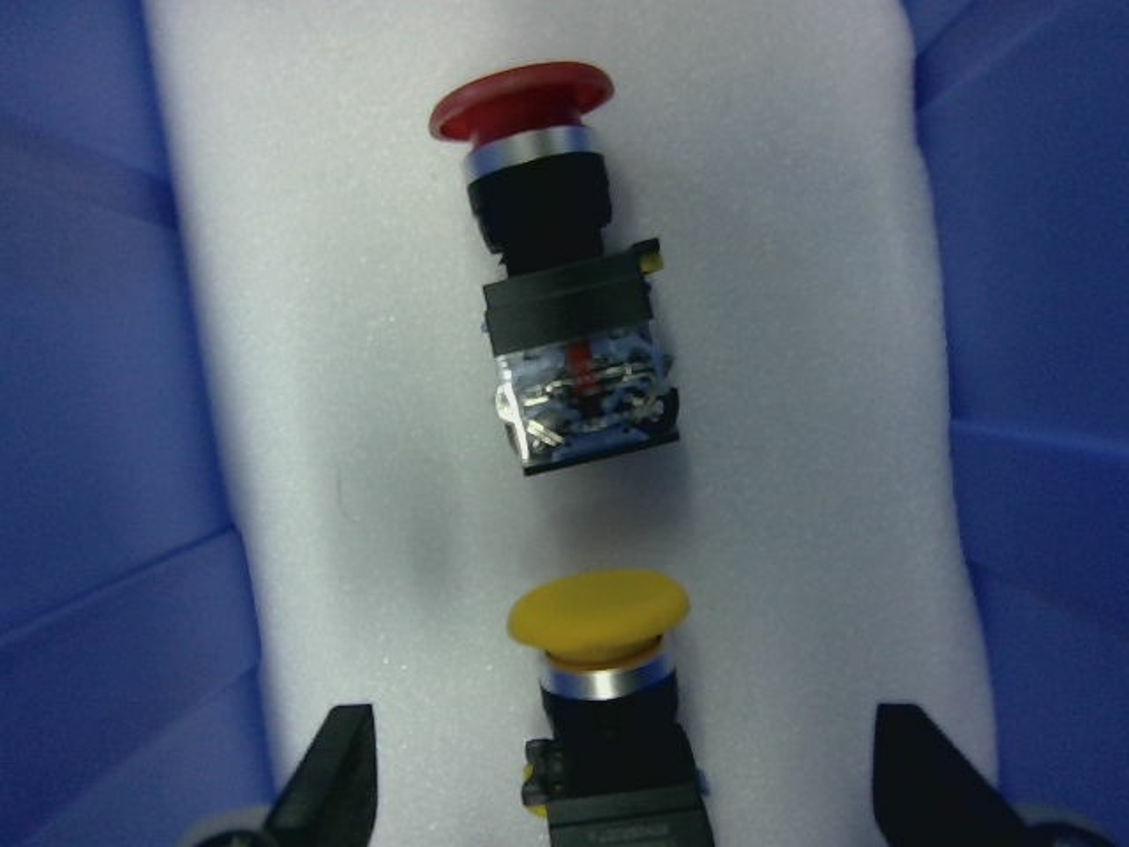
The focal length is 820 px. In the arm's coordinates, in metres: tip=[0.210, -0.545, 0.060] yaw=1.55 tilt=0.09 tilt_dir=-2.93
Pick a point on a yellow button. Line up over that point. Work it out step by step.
Yellow button: pixel (593, 618)
Going straight down, the gripper lands at: (631, 706)
Error right in the picture: about -0.007 m
Error up in the picture: about 0.018 m
Picture right, in the arm's axes = (cos(yaw), sin(yaw)) = (cos(1.55), sin(1.55)) = (0.021, 1.000)
Picture up, in the arm's axes = (-sin(yaw), cos(yaw)) = (-1.000, 0.021)
Move = error right * picture right + error up * picture up = -0.007 * (0.021, 1.000) + 0.018 * (-1.000, 0.021) = (-0.018, -0.007) m
Target = tip + move = (0.210, -0.545) + (-0.018, -0.007) = (0.192, -0.552) m
Length of the move = sqrt((-0.018)^2 + (-0.007)^2) = 0.019 m
Already lined up (within 0.02 m)? 0.019 < 0.02, so yes
